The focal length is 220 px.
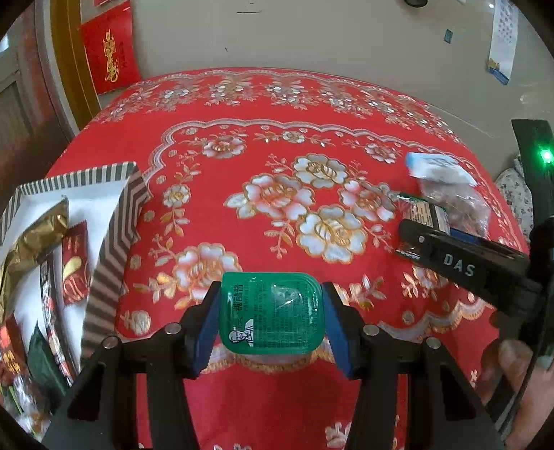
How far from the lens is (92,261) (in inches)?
5.21

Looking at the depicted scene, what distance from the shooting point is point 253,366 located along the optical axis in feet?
0.373

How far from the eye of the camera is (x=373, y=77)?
468 millimetres

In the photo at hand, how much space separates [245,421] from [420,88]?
2.617 feet

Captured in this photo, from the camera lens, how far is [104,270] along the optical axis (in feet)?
0.353

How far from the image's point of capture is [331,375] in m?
0.114

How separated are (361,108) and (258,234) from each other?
32.9 centimetres

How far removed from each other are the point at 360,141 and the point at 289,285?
239mm

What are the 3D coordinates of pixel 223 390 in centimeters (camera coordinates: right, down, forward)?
(-3.1, 9.8, 10.2)

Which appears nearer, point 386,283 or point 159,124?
point 386,283

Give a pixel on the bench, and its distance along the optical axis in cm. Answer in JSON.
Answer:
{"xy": [310, 102], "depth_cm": 32.6}

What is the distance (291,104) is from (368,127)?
12.7 cm

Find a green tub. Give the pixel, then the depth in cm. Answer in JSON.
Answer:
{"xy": [272, 313], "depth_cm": 10.2}

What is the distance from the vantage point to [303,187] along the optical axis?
203 millimetres

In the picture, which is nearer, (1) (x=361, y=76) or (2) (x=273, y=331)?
(2) (x=273, y=331)

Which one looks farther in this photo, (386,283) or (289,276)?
(386,283)

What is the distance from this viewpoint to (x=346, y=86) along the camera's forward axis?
0.415 m

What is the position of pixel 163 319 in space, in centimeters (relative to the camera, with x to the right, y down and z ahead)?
(-7.5, 6.2, 12.2)

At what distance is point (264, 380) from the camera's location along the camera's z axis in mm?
109

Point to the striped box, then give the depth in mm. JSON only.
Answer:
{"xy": [112, 224], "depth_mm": 119}
